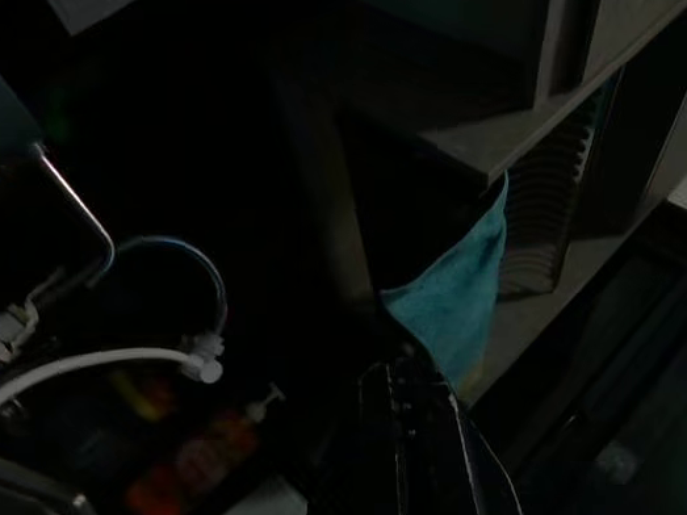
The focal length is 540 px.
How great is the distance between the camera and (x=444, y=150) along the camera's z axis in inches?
23.01

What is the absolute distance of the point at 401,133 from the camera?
615mm

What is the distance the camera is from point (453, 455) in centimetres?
7.6

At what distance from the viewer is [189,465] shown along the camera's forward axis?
77.1 centimetres

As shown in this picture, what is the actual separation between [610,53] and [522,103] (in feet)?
0.42

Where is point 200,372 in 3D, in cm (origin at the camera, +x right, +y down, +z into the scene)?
(-14.7, 11.9, 55.3)

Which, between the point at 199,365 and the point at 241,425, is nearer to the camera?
the point at 199,365

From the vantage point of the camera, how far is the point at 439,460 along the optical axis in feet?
0.25

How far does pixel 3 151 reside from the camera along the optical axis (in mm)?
369

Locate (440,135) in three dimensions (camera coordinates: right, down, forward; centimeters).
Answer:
(11.0, -13.5, 59.6)

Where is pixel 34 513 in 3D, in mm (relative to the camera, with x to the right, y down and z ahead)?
(-350, 290, 603)

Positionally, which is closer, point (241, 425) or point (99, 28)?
point (99, 28)

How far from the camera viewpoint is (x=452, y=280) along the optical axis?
0.67 meters

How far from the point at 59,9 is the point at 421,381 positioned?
50.7 cm

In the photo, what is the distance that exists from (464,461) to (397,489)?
0.034ft

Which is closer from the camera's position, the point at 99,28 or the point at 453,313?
the point at 99,28

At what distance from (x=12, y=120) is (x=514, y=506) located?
1.295 feet

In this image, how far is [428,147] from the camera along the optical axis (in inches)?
23.65

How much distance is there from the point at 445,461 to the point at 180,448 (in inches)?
31.01

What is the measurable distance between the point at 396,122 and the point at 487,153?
4.51 inches

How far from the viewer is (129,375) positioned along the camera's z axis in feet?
2.22
